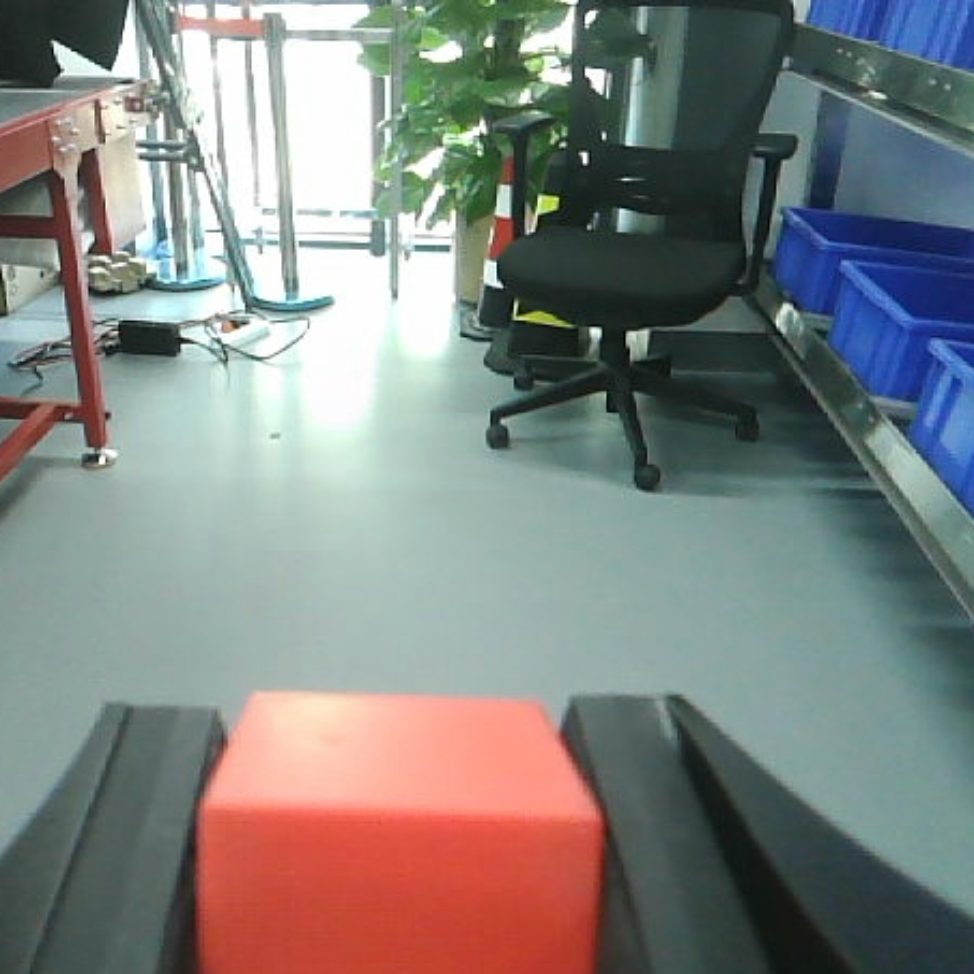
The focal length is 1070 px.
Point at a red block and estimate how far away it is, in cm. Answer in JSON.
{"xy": [403, 848], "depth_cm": 8.3}
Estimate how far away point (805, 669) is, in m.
1.777
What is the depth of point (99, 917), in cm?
7.8
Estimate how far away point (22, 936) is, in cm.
7.5
